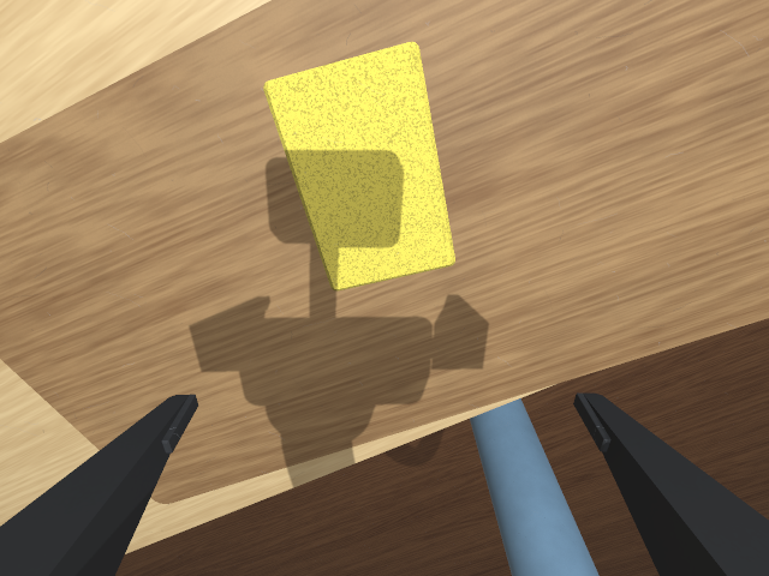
Q1. How far to the left or right of where the gripper is pointing is point (x=322, y=149) (m)? Number only. Use signs: + is right.
A1. -0.029

Q2. Determine which is closer to the fingertips between the sponge located at (x=365, y=165) and point (x=453, y=211).
A2. sponge located at (x=365, y=165)

Q3. Operator question: how far should I jog the arm left/right and up/down to center on point (x=720, y=45) (m)? Number only. Positive means right and up.
A3. 0.163, 0.091

